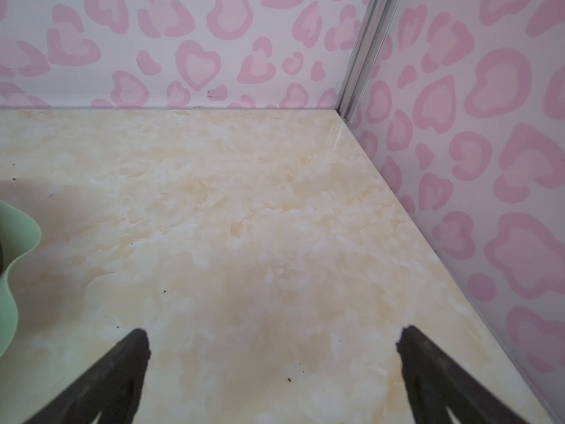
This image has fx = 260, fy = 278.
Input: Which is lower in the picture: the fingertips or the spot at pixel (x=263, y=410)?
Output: The spot at pixel (x=263, y=410) is lower in the picture.
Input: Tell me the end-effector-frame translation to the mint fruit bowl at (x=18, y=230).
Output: It's 19.4 centimetres left, 2.4 centimetres down and 10.6 centimetres forward in the gripper's frame.
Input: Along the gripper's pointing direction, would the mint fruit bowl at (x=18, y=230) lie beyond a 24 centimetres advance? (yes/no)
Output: No.
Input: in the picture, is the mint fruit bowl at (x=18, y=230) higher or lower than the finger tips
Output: In the picture, the mint fruit bowl at (x=18, y=230) appears higher than the finger tips.
